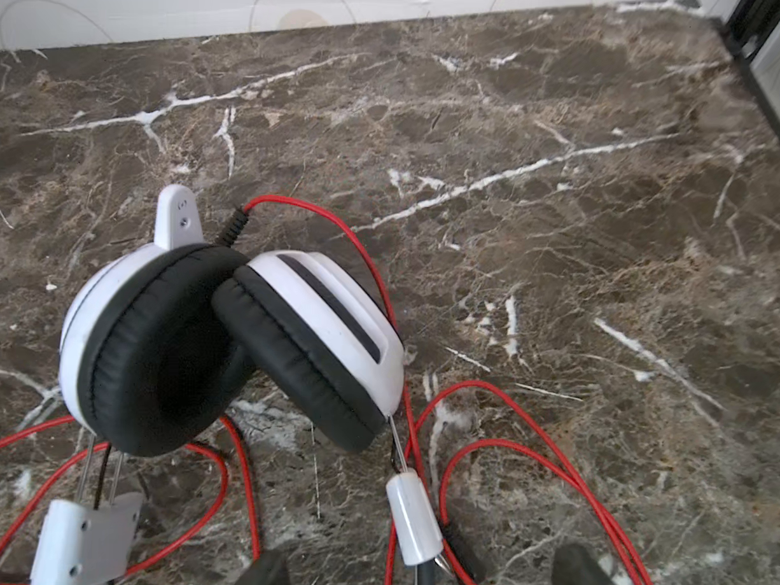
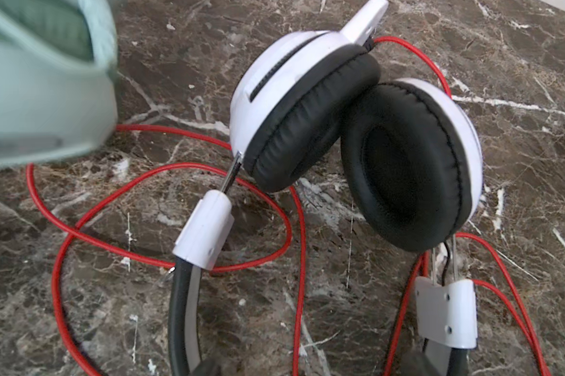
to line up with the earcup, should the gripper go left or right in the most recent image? right
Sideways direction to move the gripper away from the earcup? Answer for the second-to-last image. right
